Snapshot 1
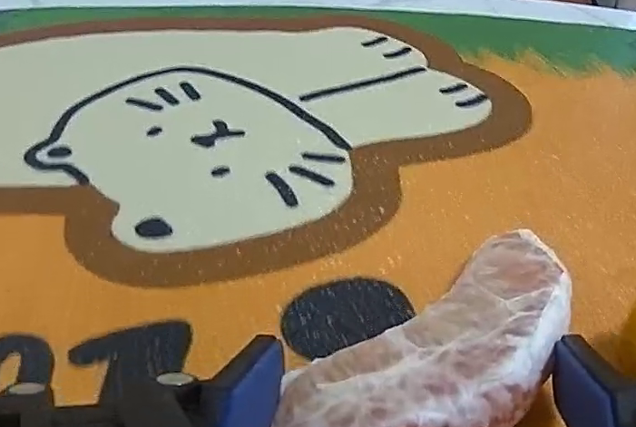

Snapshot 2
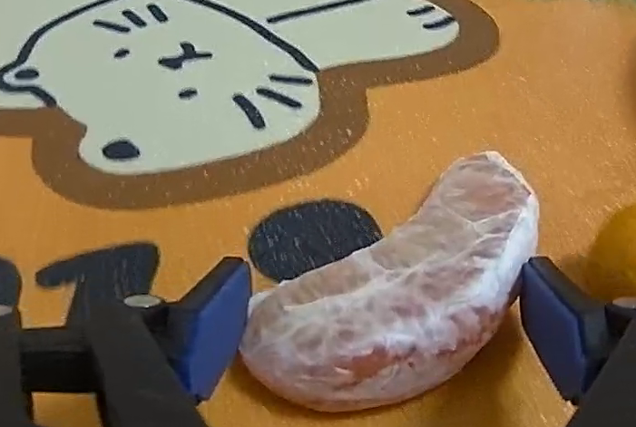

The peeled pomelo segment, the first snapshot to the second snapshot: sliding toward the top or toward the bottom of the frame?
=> Toward the top
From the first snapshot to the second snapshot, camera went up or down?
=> Down
